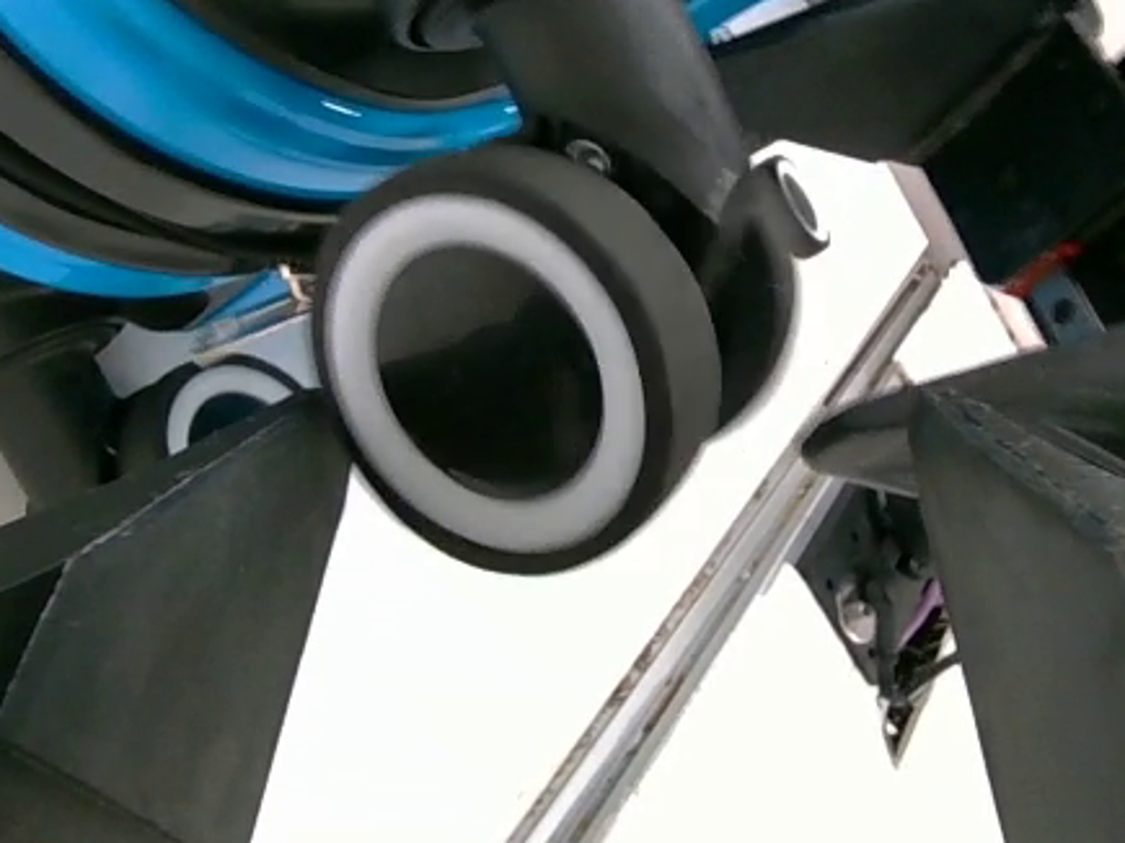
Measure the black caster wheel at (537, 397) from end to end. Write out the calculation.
Physical span ≈ 5.1 cm
Edge pixels: (437, 162), (603, 552)
Span in pixels = √((603 − 437)² + (552 − 162)²) = 424 px
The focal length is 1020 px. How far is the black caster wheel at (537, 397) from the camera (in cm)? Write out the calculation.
Distance = focal length × physical span / span in pixels = 1020 × 5.1 / 424 = 12.3 cm
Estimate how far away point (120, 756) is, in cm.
8.7
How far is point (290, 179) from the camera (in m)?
0.18
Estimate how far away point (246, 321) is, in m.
0.26
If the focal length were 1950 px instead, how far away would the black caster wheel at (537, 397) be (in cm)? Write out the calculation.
Distance = focal length × physical span / span in pixels = 1950 × 5.1 / 424 = 23.5 cm
